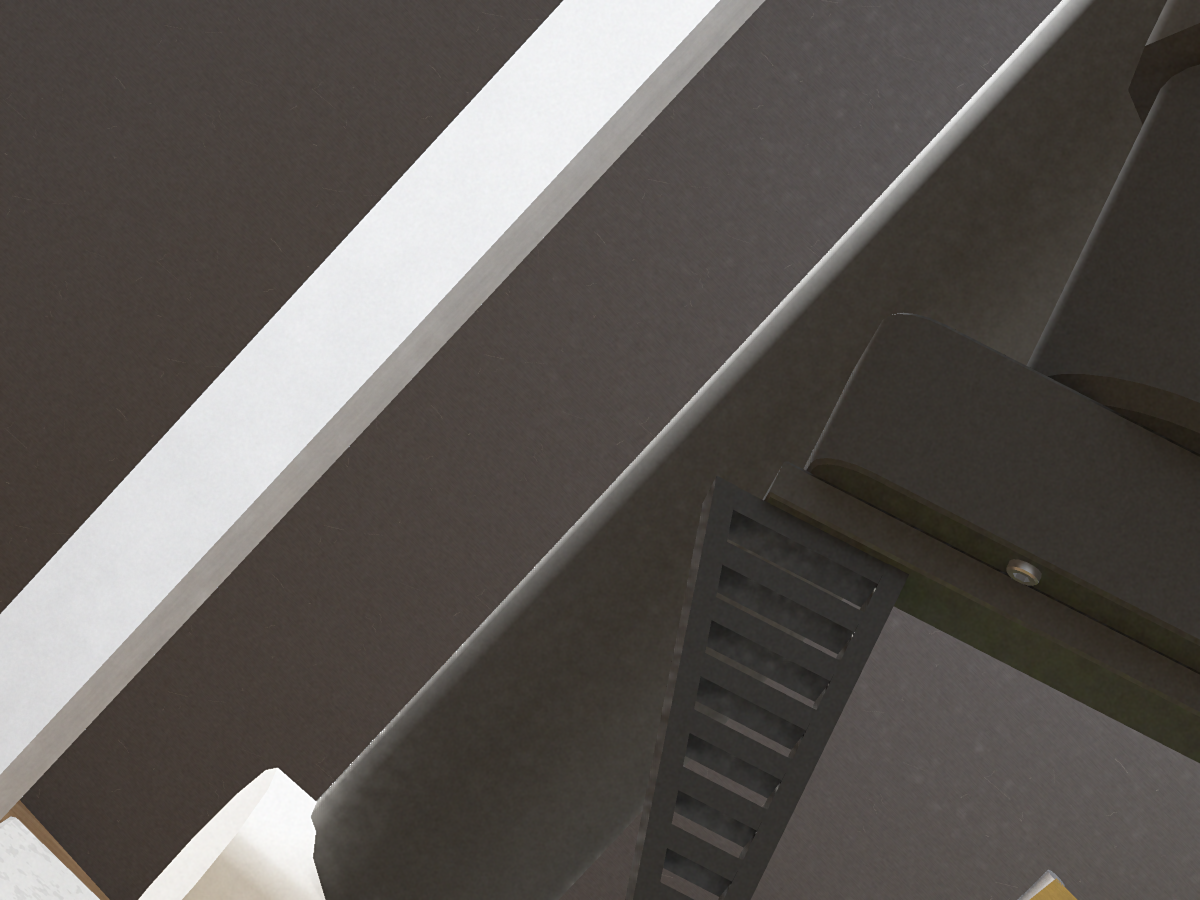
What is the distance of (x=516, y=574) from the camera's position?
3160mm

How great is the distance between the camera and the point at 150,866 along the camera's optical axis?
325.7 centimetres

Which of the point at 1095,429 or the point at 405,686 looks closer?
the point at 1095,429

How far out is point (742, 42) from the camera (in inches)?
122.14

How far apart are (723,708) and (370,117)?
272.0cm

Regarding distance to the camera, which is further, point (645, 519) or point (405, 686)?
point (405, 686)

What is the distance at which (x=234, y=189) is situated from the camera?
10.605 feet

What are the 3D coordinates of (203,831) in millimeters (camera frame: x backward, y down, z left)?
(-1015, 109, 113)

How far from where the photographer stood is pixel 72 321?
3.276 m

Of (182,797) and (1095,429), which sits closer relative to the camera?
(1095,429)

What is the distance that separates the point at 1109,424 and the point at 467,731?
46.6 cm

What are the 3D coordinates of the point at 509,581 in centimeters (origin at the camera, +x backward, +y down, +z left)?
(-316.2, 11.7, 8.1)

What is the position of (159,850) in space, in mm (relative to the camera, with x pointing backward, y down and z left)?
(-3254, 367, 404)

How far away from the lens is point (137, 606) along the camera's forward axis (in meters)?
1.958

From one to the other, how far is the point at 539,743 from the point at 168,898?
11.2 centimetres

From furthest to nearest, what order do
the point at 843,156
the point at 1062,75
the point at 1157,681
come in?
the point at 843,156 > the point at 1062,75 > the point at 1157,681

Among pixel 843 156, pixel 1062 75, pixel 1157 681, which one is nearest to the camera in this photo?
pixel 1157 681

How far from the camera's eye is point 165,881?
1000mm

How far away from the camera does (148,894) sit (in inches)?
39.77

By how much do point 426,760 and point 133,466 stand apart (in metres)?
2.340

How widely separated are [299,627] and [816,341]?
90.93 inches

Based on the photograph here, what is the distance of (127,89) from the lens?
3261 millimetres

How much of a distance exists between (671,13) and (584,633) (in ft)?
3.189
